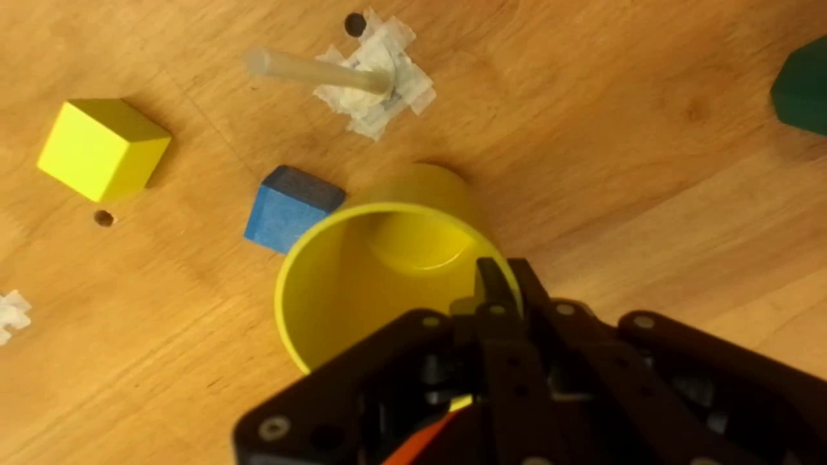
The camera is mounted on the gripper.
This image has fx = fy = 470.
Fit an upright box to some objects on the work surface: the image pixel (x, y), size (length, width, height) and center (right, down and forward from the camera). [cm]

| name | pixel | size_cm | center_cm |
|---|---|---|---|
| yellow block | [103, 150] | [3.6, 3.6, 2.9] | [-13.3, -3.8, 21.1] |

